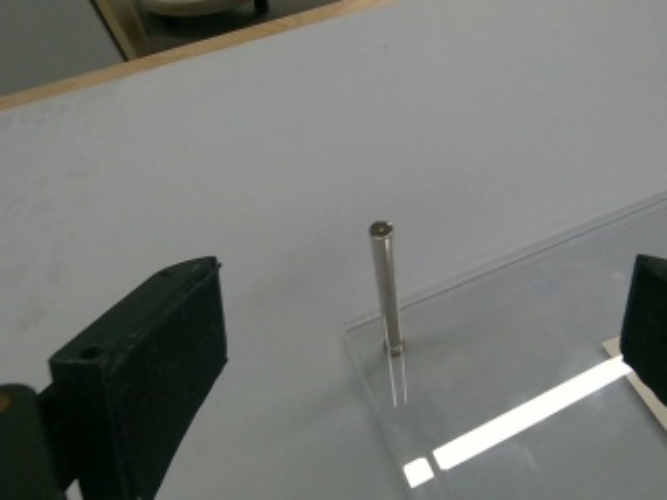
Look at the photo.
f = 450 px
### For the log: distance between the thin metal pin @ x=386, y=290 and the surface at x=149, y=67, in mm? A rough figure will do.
Approximately 278 millimeters.

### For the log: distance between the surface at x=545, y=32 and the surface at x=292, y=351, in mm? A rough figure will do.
Approximately 262 millimeters.

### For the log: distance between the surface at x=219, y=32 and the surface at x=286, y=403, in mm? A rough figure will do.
Approximately 1640 millimeters.

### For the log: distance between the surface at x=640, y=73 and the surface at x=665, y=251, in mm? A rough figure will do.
Approximately 132 millimeters.

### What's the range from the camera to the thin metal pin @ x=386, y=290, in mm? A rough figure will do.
Approximately 138 millimeters.

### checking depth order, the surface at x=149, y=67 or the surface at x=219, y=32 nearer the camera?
The surface at x=149, y=67.

